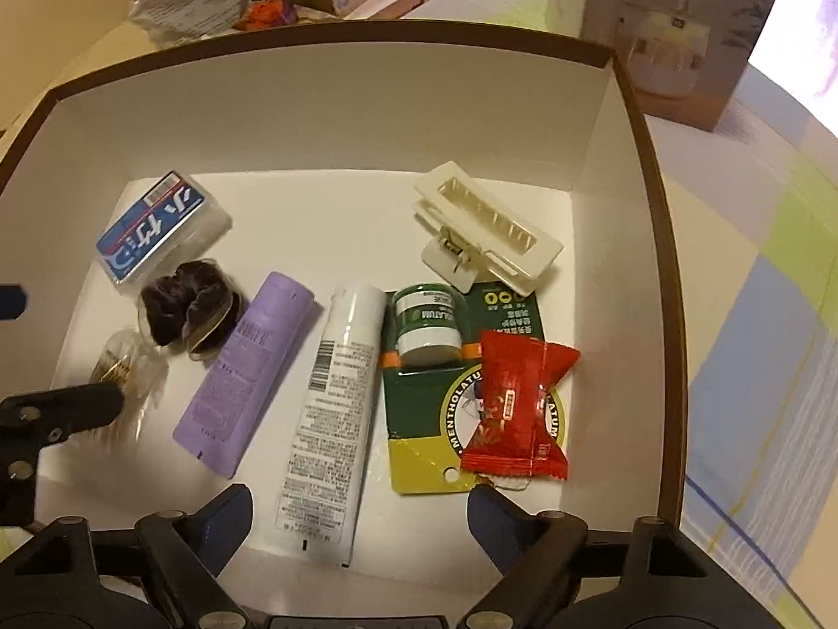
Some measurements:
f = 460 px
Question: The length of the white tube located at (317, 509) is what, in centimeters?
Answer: 14.1 centimeters.

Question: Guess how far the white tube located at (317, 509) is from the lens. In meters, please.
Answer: 0.218 meters.

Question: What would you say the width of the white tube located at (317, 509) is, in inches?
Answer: 1.3 inches.

